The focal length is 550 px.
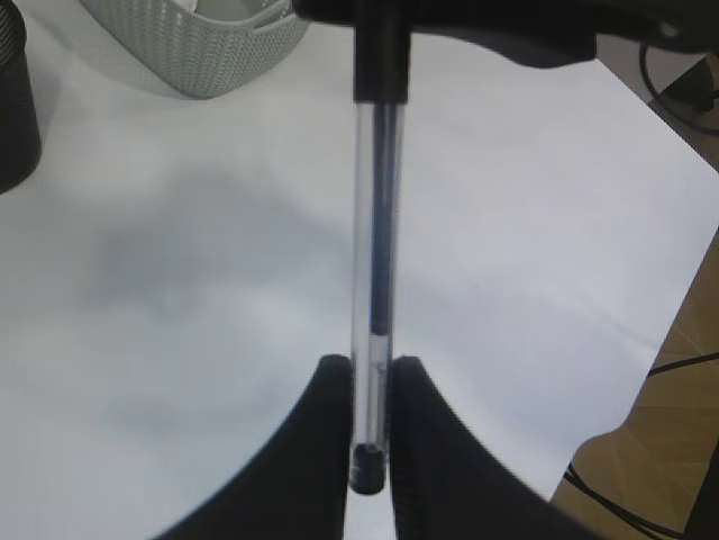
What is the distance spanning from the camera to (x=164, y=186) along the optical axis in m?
0.397

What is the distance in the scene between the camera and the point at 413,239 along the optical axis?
46.4 centimetres

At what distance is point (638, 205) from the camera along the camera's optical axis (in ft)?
1.996

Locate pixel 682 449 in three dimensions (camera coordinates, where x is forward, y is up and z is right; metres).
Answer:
(1.600, -0.567, 0.925)

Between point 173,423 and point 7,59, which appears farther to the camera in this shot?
point 173,423

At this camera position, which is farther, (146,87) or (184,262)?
(146,87)

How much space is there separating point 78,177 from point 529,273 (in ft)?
1.217

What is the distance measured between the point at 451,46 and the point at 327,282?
335 mm

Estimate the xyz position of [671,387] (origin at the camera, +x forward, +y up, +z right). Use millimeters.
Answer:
(1688, -411, 942)

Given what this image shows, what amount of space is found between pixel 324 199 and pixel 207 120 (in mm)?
110

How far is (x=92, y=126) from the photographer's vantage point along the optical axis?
0.397 m

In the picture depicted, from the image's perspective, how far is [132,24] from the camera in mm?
398

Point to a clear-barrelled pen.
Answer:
[376,236]

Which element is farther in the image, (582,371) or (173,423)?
(582,371)

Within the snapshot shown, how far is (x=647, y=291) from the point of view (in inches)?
21.66

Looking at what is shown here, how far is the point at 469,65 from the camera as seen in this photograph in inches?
23.66

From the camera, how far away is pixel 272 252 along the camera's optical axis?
0.406 meters

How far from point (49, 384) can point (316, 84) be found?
322mm
